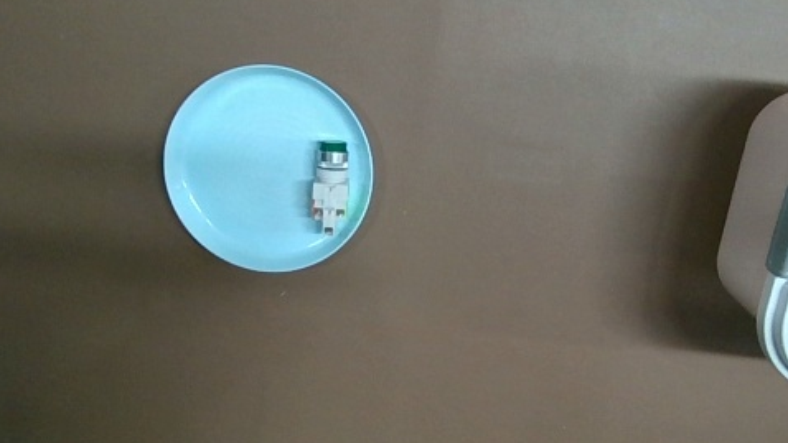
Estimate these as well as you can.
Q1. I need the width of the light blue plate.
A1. approximately 18.6 cm

